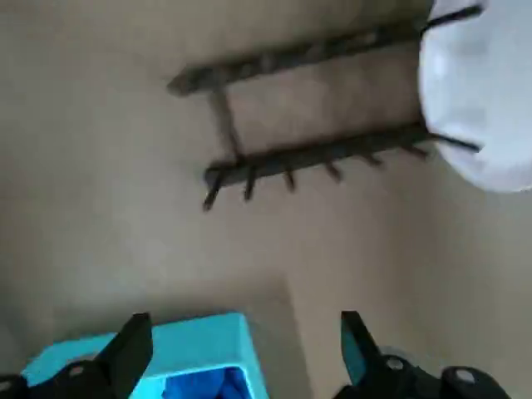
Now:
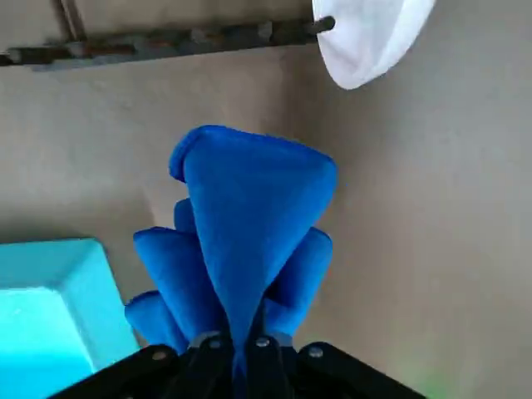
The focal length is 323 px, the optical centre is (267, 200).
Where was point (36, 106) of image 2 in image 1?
[198, 212]
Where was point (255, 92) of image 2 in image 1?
[375, 179]
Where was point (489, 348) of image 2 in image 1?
out of view
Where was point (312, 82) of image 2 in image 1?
[421, 165]
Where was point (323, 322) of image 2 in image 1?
[436, 360]
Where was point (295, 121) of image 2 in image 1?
[408, 197]
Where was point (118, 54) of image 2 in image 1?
[273, 168]
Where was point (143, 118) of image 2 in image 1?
[284, 210]
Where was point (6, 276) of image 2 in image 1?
[190, 355]
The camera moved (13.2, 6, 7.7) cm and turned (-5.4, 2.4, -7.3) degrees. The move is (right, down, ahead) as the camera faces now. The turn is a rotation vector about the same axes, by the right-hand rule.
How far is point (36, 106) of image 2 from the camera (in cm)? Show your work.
Same point in image 1: (198, 212)
Lens distortion: small
Without the rotation = (198, 212) rotated by (5.4, -2.4, 7.3) degrees = (185, 172)
Shift in x = 185 - 36 = 149 px
Pixels from centre = 185 - 267 = -82 px
Depth = (focal length · move right - pixels from centre · move ahead) / shift = (323 · 13.2 - (-82) · 7.7) / 149 = (4263.6 - (-631.4)) / 149 = 4895 / 149 = 32.9 cm
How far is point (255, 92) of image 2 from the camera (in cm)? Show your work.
Same point in image 1: (375, 179)
Lens distortion: small
Without the rotation = (375, 179) rotated by (5.4, -2.4, 7.3) degrees = (365, 162)
Shift in x = 365 - 255 = 110 px
Pixels from centre = 365 - 267 = 98 px
Depth = (focal length · move right - pixels from centre · move ahead) / shift = (323 · 13.2 - 98 · 7.7) / 110 = (4263.6 - 754.6) / 110 = 3509 / 110 = 31.9 cm
